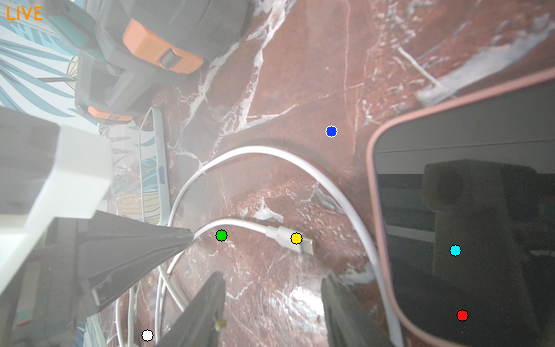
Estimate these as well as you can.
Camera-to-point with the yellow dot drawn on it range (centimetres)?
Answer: Depth: 10.9 cm.
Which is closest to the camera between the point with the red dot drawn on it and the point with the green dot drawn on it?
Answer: The point with the red dot drawn on it is nearer the lens.
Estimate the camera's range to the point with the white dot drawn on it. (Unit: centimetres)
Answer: The point with the white dot drawn on it sits about 25.6 cm away.
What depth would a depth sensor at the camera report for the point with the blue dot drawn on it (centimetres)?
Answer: Depth: 10.3 cm.
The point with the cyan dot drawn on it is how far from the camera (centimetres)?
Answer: That's 6.3 cm.
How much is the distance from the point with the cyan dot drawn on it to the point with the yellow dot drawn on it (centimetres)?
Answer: The distance is about 6.6 cm.
